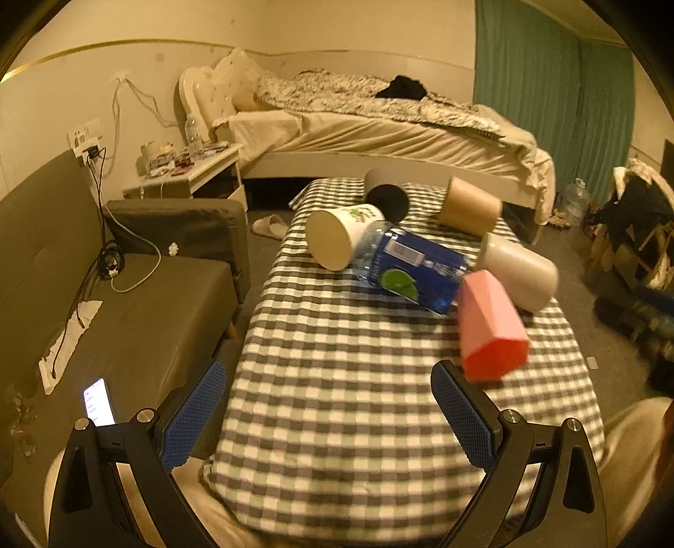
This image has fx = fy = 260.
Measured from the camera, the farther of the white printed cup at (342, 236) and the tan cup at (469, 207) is the tan cup.
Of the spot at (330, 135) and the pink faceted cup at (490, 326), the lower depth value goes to the pink faceted cup at (490, 326).
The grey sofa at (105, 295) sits 21.8 inches from the camera.
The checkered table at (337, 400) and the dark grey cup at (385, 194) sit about 11.2 inches from each other.
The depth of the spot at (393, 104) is 41.6 inches.
